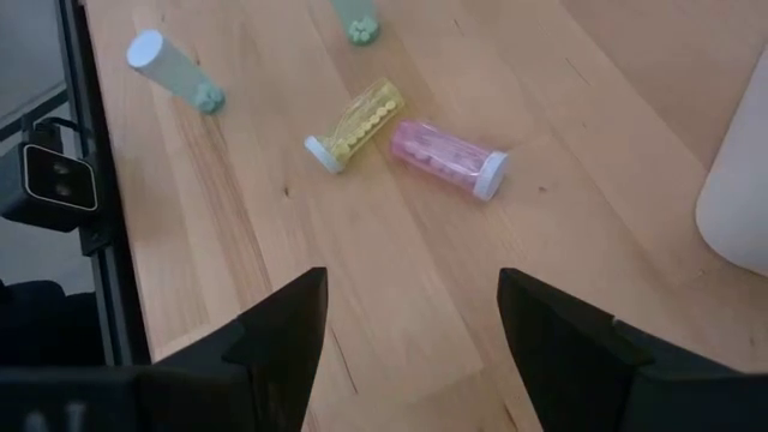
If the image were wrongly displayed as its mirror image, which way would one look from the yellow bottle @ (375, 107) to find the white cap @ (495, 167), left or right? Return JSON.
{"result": "left"}
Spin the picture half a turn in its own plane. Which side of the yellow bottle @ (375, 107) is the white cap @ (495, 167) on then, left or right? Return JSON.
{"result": "left"}
